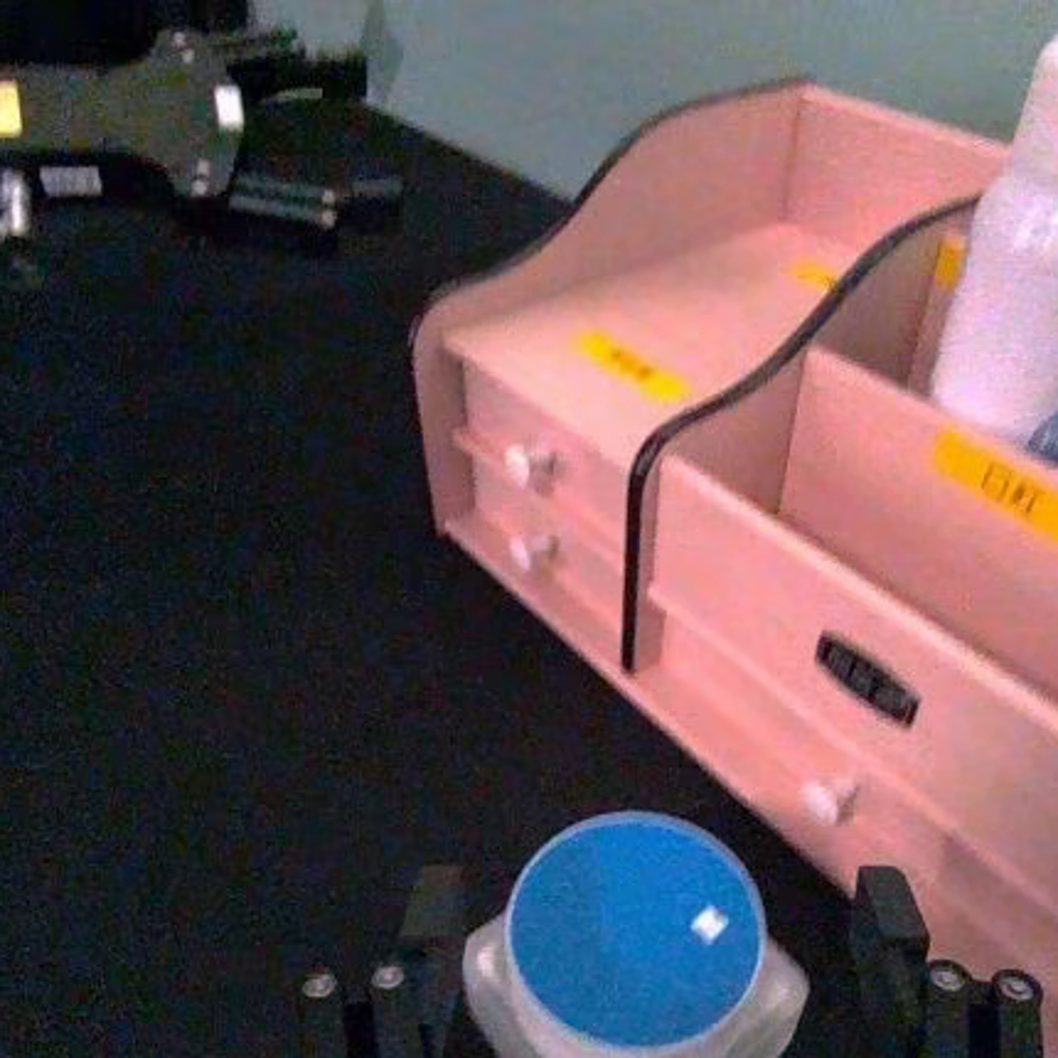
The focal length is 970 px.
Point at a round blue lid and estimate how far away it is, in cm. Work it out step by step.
Pixel: (638, 955)
Edges: (551, 843), (721, 1014)
Span in pixels = sqrt((721 - 551)^2 + (1014 - 843)^2) = 241 px
Real span ≈ 5.1 cm
Distance = focal length * real span / span in pixels = 970 * 5.1 / 241 = 20.5 cm
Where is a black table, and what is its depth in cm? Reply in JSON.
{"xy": [131, 640], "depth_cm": 33.6}
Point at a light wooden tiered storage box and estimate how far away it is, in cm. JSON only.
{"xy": [1014, 650], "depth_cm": 26.8}
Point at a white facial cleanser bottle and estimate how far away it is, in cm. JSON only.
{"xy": [1056, 234], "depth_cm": 22.2}
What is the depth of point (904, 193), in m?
0.362
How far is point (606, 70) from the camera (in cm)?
58.3
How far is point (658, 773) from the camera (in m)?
0.301
